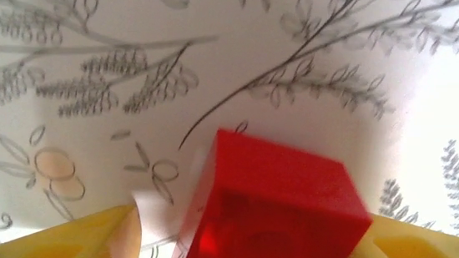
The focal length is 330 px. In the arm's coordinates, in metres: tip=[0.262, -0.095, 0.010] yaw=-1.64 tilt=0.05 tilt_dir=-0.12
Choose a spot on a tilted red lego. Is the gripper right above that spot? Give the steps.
Tilted red lego: at (274, 207)
Spot straight below the gripper: (229, 218)
Offset right in the image ≈ 0.008 m
Offset up in the image ≈ 0.024 m
Image right, in the arm's axes = (cos(yaw), sin(yaw)) = (cos(-1.64), sin(-1.64)) = (-0.069, -0.998)
Image up, in the arm's axes = (-sin(yaw), cos(yaw)) = (0.998, -0.069)
Move = offset right × image right + offset up × image up = 0.008 × (-0.069, -0.998) + 0.024 × (0.998, -0.069) = (0.023, -0.010) m
Goal = tip + move = (0.262, -0.095) + (0.023, -0.010) = (0.285, -0.105) m
Distance to move = √(0.023² + (-0.010)²) = 0.025 m
Lined up (within 0.02 m)? 0.025 ≥ 0.02, so no
